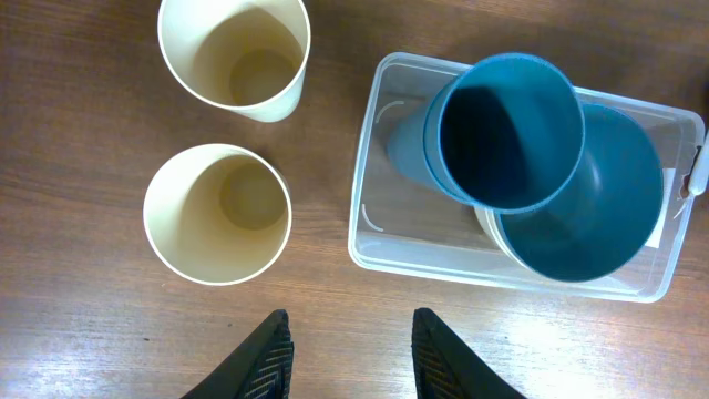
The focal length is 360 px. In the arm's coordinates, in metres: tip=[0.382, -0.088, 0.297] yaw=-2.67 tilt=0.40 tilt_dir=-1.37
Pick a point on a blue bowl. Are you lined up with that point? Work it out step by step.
Blue bowl: at (574, 238)
Where the gripper would land: (322, 211)
Error right in the picture ≈ 0.270 m
Error up in the picture ≈ -0.025 m
Picture right, in the arm's axes = (cos(yaw), sin(yaw)) = (cos(-2.67), sin(-2.67)) = (-0.891, -0.454)
Picture up, in the arm's axes = (-sin(yaw), cos(yaw)) = (0.454, -0.891)
Move = error right × picture right + error up × picture up = 0.270 × (-0.891, -0.454) + (-0.025) × (0.454, -0.891) = (-0.252, -0.100) m
New position = tip + move = (0.382, -0.088) + (-0.252, -0.100) = (0.130, -0.188) m
Length of the move = √((-0.252)² + (-0.100)²) = 0.271 m
Lined up (within 0.02 m)? 0.271 ≥ 0.02, so no
